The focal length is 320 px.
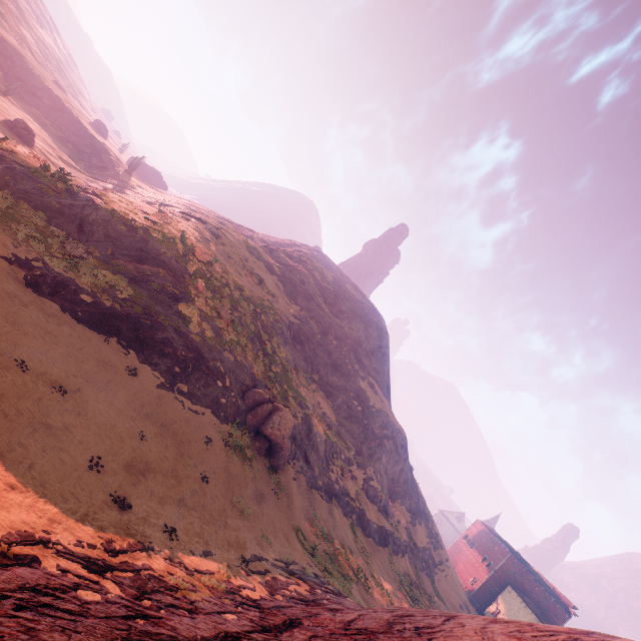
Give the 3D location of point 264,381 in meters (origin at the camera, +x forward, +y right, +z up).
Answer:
(26.25, -4.55, -4.96)

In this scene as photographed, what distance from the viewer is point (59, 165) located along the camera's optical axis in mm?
38188

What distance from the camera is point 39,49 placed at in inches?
2589

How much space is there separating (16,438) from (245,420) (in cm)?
1373

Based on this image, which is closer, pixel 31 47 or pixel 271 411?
pixel 271 411

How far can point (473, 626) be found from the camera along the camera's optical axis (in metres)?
9.99

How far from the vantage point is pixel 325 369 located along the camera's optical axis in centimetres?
4234

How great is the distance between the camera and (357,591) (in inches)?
789

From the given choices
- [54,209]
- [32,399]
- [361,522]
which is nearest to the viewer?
[32,399]

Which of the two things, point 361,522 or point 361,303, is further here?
point 361,303

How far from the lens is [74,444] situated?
34.8 ft

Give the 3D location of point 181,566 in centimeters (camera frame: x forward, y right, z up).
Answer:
(940, -407, -721)

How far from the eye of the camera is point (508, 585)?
53188 millimetres

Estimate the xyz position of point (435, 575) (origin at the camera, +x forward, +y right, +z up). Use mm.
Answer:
(41625, 14894, -33105)

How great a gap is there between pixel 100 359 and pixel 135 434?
14.1 ft

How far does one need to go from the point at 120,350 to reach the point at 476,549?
75471mm

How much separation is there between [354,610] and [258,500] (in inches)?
338

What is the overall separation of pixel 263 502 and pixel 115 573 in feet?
40.6

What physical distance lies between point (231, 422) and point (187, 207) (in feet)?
128

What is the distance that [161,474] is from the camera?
13.1m

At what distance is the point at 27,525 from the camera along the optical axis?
7.23 metres

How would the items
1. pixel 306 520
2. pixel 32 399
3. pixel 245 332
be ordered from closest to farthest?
pixel 32 399 < pixel 306 520 < pixel 245 332

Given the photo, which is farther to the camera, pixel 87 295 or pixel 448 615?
pixel 87 295
